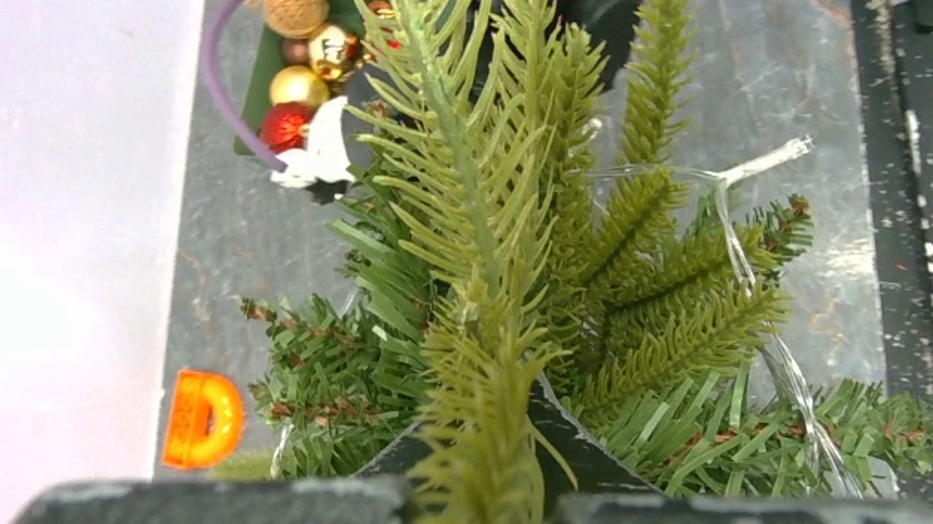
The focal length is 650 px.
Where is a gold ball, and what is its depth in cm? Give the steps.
Pixel: (298, 85)
Endpoints: (271, 82), (329, 90)
Size in pixels = sqrt((329 - 271)^2 + (90 - 82)^2) = 59 px
Real size: about 5.6 cm
Distance from the camera = focal length * real size / size in pixels = 650 * 5.6 / 59 = 61.7 cm
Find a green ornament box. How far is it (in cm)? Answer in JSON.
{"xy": [258, 107], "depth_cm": 65.5}
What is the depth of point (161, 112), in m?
0.754
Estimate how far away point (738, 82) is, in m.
0.482
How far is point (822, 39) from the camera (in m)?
0.460
